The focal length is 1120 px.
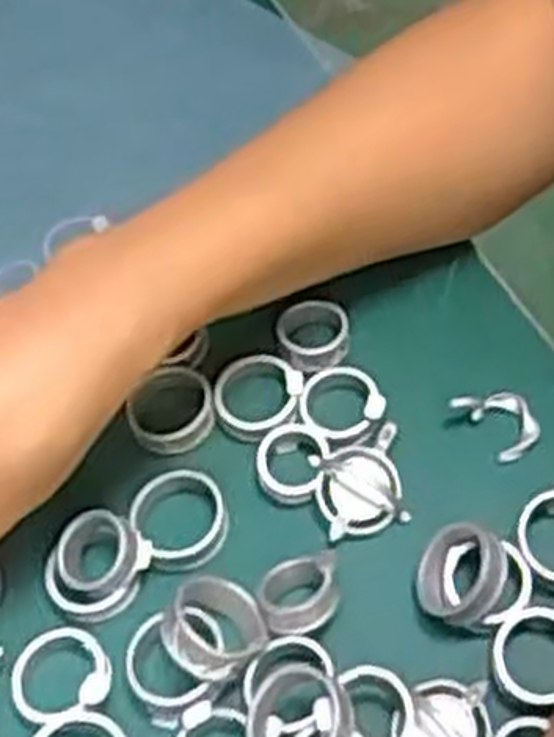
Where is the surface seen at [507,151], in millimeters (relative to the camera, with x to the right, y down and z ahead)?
(77, -72, 366)

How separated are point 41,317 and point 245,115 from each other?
156mm

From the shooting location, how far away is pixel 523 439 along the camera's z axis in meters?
0.35

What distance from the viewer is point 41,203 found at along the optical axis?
0.41 meters

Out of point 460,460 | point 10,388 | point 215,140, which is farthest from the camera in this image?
point 215,140

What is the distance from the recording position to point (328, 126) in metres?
0.35

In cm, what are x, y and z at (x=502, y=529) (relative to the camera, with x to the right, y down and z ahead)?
(6.8, 4.7, 34.1)

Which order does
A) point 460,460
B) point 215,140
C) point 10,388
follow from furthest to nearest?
point 215,140 > point 460,460 > point 10,388

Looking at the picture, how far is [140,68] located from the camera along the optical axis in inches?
17.25

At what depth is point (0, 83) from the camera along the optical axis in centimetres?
43.3

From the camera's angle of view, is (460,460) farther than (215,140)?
No

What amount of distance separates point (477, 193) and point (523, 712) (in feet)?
0.52

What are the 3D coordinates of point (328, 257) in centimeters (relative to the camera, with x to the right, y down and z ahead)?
(1.6, -3.5, 35.3)

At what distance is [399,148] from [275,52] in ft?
0.37

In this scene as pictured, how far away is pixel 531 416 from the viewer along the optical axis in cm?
35.6

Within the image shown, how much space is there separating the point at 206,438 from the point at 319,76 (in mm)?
156

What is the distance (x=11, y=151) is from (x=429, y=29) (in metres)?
0.16

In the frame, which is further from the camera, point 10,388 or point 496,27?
point 496,27

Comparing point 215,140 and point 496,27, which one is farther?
point 215,140

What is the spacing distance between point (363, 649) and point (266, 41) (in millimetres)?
235

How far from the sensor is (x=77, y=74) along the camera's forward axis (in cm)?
43.5

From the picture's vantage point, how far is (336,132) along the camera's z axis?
0.35 meters

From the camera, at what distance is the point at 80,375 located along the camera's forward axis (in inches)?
11.92
